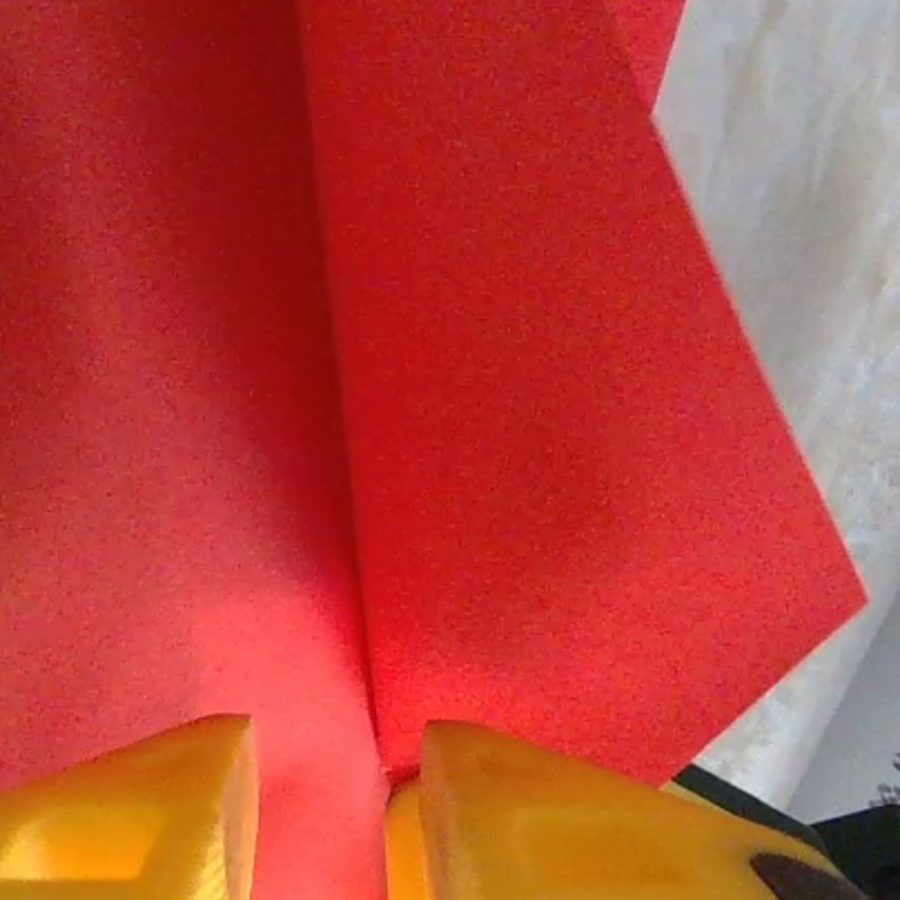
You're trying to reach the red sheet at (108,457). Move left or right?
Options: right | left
left
